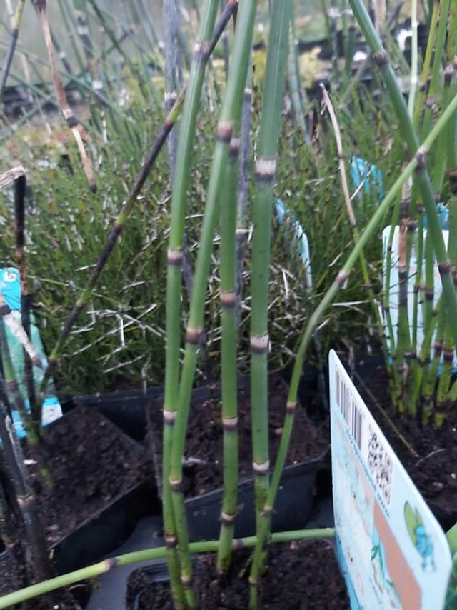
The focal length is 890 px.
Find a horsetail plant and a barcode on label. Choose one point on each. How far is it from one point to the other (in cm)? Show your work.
Horsetail plant: at (228, 346), depth ≈ 35.5 cm
Barcode on label: at (349, 408), depth ≈ 36.4 cm
Difference in the image plane ≈ 5.6 cm
Depth difference = 36.4 - 35.5 = 0.9 cm
Total distance = √(difference in the image plane² + depth difference²) = √(5.6² + 0.9²) = 5.7 cm
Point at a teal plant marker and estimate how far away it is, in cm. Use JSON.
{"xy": [298, 238], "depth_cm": 54.7}
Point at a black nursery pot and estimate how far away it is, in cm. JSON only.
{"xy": [212, 500], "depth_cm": 47.5}
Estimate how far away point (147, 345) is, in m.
0.575
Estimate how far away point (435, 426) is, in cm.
50.0
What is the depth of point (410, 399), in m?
0.501
